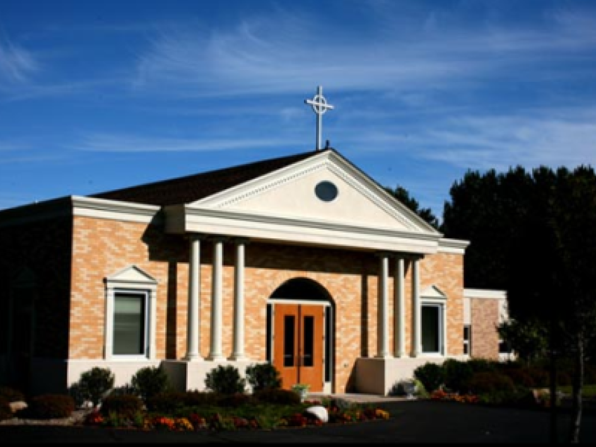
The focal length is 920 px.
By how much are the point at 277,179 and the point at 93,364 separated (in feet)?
23.2

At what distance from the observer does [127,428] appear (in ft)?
59.3

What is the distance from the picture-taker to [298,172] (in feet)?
84.6

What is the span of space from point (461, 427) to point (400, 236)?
9322mm

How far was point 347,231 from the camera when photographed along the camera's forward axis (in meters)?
26.5

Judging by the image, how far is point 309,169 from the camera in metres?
26.0

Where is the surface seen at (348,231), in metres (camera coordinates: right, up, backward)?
(1.46, -0.24, -26.54)

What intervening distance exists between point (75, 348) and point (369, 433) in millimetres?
7922

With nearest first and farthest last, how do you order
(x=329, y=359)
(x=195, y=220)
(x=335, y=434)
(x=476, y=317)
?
(x=335, y=434) < (x=195, y=220) < (x=329, y=359) < (x=476, y=317)

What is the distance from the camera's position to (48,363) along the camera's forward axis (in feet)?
74.1

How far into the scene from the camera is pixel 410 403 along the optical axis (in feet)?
82.7

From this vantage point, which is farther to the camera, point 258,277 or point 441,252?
point 441,252

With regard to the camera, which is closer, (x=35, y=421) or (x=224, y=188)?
(x=35, y=421)

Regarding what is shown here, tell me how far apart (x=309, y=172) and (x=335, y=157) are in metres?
0.98

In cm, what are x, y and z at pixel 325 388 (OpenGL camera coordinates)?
(81, -493, -2737)

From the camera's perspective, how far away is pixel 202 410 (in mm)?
19267

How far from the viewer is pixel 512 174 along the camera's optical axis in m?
63.0

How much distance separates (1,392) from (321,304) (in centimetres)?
1018

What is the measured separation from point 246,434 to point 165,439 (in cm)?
179

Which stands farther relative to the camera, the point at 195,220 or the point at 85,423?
the point at 195,220

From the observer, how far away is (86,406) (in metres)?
21.8

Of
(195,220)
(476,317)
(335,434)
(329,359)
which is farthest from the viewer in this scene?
(476,317)

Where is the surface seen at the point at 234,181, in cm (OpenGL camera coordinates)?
(-174, 115, -2530)
